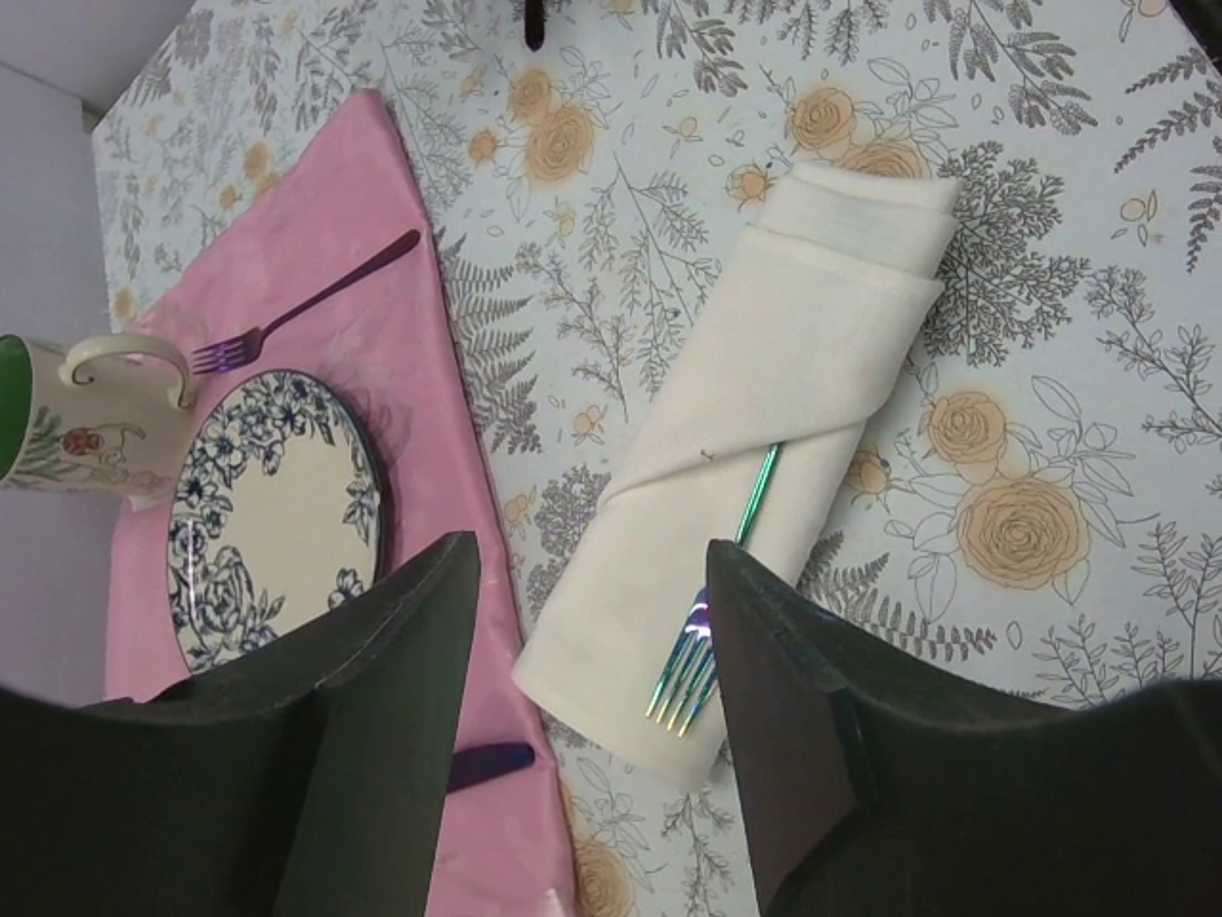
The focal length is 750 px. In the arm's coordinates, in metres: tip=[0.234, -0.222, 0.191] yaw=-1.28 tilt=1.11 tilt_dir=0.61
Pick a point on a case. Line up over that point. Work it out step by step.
Case: pixel (800, 342)
Where the gripper would land: (836, 563)
Offset right in the picture ≈ -0.001 m
Offset up in the picture ≈ 0.082 m
Picture right, in the arm's axes = (cos(yaw), sin(yaw)) = (cos(-1.28), sin(-1.28)) = (0.287, -0.958)
Picture up, in the arm's axes = (-sin(yaw), cos(yaw)) = (0.958, 0.287)
Move = offset right × picture right + offset up × picture up = -0.001 × (0.287, -0.958) + 0.082 × (0.958, 0.287) = (0.078, 0.024) m
Goal = tip + move = (0.234, -0.222) + (0.078, 0.024) = (0.312, -0.198) m
Distance to move = √(0.078² + 0.024²) = 0.082 m
Lined up before the move (within 0.02 m)? 0.082 ≥ 0.02, so no
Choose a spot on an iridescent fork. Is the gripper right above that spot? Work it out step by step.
Iridescent fork: pixel (688, 660)
Where the gripper would land: (836, 563)
Offset right in the picture ≈ -0.054 m
Offset up in the picture ≈ -0.038 m
Picture right, in the arm's axes = (cos(yaw), sin(yaw)) = (cos(-1.28), sin(-1.28)) = (0.287, -0.958)
Picture up, in the arm's axes = (-sin(yaw), cos(yaw)) = (0.958, 0.287)
Move = offset right × picture right + offset up × picture up = -0.054 × (0.287, -0.958) + (-0.038) × (0.958, 0.287) = (-0.052, 0.041) m
Goal = tip + move = (0.234, -0.222) + (-0.052, 0.041) = (0.182, -0.181) m
Distance to move = √((-0.052)² + 0.041²) = 0.066 m
Lined up (within 0.02 m)? 0.066 ≥ 0.02, so no
